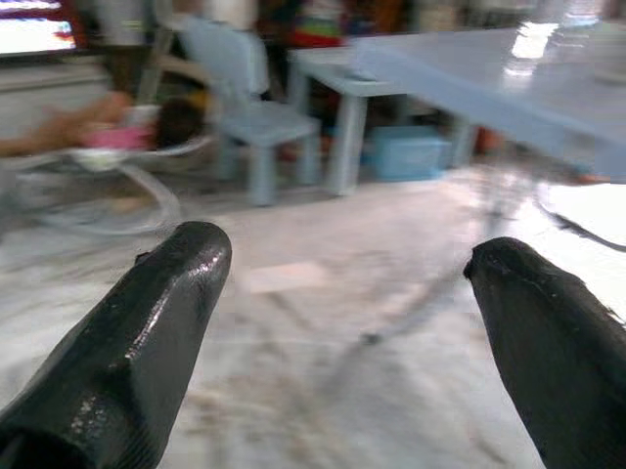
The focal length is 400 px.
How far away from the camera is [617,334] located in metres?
0.062

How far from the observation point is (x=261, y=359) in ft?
3.154

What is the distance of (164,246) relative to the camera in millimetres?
86

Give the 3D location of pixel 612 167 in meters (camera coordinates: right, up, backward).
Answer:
(0.330, 0.070, -0.434)

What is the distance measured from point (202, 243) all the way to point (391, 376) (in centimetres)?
95.7

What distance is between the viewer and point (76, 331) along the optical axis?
0.198ft

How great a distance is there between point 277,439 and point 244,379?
0.153 m

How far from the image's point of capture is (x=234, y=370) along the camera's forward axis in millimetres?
931

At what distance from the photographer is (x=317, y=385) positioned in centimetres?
92.1

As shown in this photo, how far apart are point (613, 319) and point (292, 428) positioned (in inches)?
35.02

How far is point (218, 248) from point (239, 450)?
2.797ft

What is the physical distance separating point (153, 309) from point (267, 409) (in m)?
0.895

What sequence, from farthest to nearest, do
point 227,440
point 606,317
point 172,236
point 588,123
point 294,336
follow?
point 294,336
point 227,440
point 588,123
point 172,236
point 606,317

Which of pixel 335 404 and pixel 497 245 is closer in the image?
pixel 497 245

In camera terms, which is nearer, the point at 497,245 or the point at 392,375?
the point at 497,245

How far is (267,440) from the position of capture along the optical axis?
0.828 m

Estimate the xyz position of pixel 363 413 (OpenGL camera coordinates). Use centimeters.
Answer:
(11.3, -40.8, -88.2)

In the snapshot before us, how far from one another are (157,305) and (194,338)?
17mm

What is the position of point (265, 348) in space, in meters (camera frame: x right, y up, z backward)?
(-0.117, -0.293, -0.986)

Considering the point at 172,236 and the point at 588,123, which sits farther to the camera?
the point at 588,123

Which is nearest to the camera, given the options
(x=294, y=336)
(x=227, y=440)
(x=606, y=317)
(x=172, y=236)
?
(x=606, y=317)

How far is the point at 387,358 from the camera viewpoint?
995 mm

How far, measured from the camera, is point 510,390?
8.6cm
